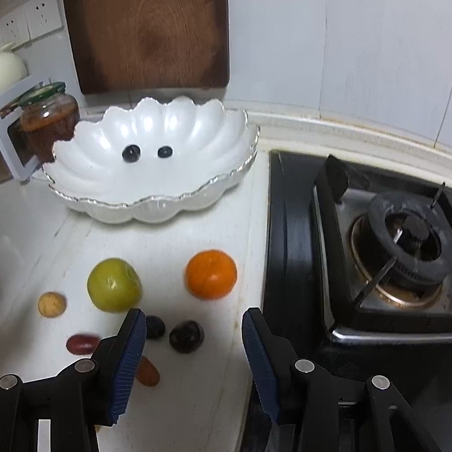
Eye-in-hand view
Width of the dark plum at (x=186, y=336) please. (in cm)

about 2.8 centimeters

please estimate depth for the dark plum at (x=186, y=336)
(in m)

about 0.197 meters

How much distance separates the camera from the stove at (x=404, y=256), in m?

about 0.188 meters

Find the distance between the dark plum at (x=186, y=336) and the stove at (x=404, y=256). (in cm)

about 20.4 centimeters

